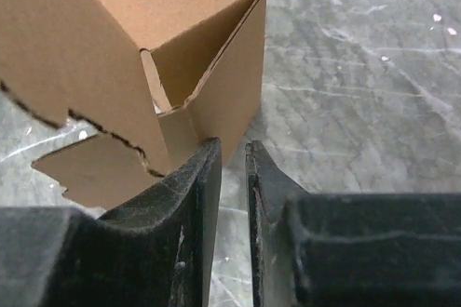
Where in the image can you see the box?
101,4

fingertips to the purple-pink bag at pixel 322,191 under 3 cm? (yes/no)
No purple-pink bag in view, so I can't say.

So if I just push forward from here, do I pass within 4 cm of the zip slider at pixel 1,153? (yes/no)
This photo doesn't show any zip slider.

